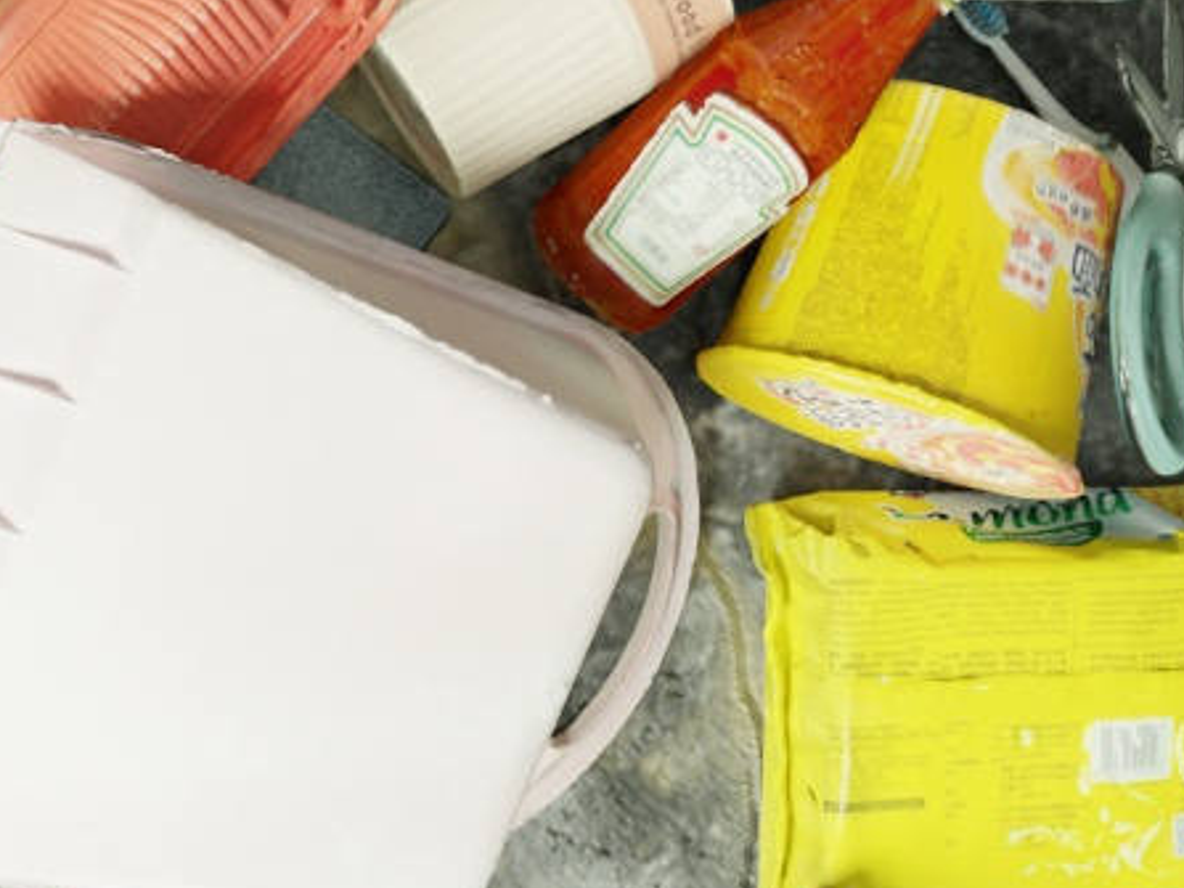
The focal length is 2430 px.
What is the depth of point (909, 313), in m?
0.782
